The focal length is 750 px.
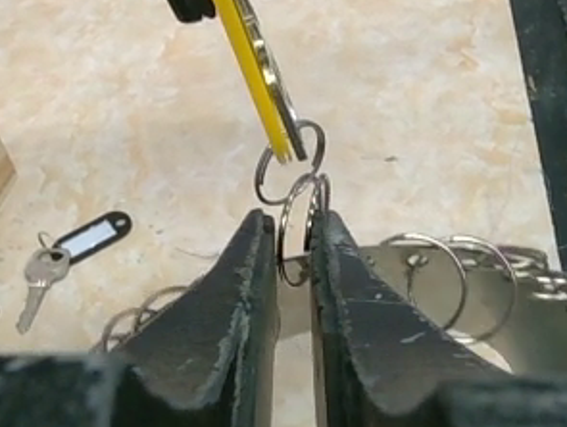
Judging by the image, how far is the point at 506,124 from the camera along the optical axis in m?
0.452

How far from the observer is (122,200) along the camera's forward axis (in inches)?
17.96

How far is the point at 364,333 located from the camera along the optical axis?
8.9 centimetres

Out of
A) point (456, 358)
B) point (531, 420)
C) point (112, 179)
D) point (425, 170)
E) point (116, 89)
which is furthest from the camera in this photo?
point (116, 89)

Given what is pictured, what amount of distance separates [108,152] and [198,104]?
0.227 feet

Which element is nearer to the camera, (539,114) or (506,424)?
(506,424)

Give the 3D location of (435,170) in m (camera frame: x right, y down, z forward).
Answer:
(0.088, -0.026, 0.434)

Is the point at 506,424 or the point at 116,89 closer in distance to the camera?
the point at 506,424

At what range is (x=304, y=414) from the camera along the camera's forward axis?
34.3cm

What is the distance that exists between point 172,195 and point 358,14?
21.5cm

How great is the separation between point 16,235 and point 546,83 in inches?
13.82

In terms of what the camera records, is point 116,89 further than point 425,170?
Yes

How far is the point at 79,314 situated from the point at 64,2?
0.350 m

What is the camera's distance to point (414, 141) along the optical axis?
0.453 metres

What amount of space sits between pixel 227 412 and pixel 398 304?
38 millimetres

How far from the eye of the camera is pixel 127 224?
17.28 inches

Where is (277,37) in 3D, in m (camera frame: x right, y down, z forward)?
(-0.004, -0.132, 0.553)

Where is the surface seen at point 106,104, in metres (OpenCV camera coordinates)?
(-0.125, -0.077, 0.526)

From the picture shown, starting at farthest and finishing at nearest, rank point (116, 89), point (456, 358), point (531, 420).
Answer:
point (116, 89) > point (456, 358) > point (531, 420)

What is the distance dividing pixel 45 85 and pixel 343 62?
0.223 meters

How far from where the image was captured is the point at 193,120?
0.501 m

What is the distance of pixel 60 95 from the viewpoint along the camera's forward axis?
544 mm

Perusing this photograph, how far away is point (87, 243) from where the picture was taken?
0.432 meters
